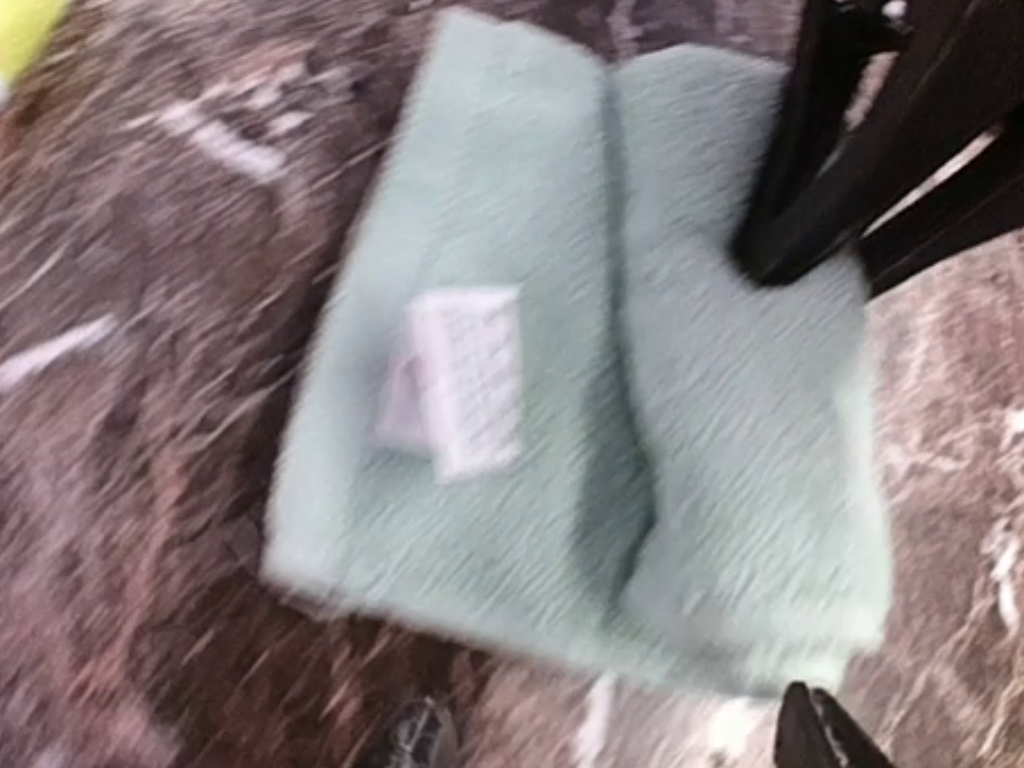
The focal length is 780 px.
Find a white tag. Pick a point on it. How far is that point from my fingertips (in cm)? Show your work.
Where the fingertips would meet: at (619, 731), depth ≈ 9.2 cm
White tag: at (455, 376), depth ≈ 12.6 cm
Forward = object depth - fingertip depth = 12.6 - 9.2 = 3.4 cm
Right of the fingertips ≈ -2.6 cm
Down from the fingertips ≈ -4.5 cm
Distance = √(forward² + right² + down²) = √(3.4² + (-2.6)² + (-4.5)²) = 6.2 cm
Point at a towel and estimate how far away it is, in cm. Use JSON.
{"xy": [681, 531], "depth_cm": 12.3}
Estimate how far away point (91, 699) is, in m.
0.12
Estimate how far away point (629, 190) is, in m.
0.17
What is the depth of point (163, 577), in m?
0.14
